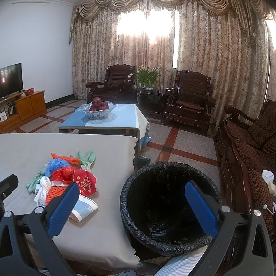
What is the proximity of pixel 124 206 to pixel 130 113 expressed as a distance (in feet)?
2.817

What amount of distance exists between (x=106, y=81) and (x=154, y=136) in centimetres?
200.4

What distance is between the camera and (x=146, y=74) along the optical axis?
6.971 ft

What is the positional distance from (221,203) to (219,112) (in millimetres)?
2622

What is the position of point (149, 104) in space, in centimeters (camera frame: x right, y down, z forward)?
(25.4, -70.2, 267.5)

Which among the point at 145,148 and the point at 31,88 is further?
the point at 31,88

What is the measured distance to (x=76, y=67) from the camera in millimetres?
3259

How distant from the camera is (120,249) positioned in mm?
232

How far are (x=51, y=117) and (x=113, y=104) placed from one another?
85.21 inches

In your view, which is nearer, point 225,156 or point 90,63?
point 225,156

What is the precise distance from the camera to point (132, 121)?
0.911 meters

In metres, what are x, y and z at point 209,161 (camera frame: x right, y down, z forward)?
(0.853, 0.265, 1.370)

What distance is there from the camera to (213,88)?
221.2 cm

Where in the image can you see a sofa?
(264,149)

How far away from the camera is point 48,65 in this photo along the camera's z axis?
250.0cm

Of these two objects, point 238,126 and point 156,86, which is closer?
point 238,126

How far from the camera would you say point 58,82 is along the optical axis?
3.075m

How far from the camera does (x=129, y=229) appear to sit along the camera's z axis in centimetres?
26.3
